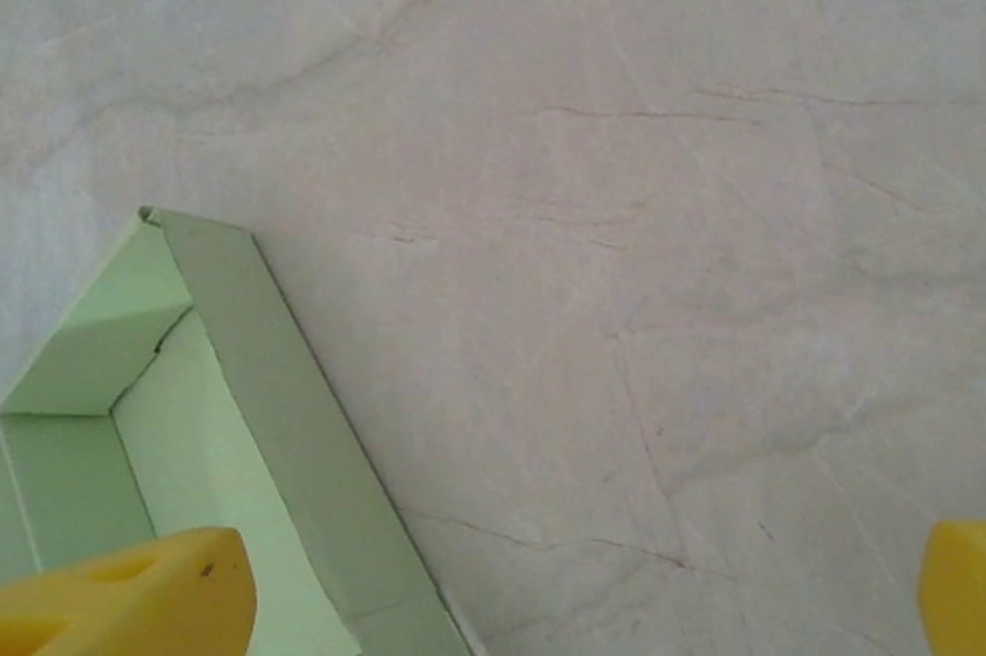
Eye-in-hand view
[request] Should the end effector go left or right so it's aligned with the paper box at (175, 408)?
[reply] left
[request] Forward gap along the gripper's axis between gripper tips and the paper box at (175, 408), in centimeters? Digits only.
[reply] 17.0
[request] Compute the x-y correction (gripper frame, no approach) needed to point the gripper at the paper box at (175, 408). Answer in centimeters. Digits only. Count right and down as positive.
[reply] -14.9, 10.2
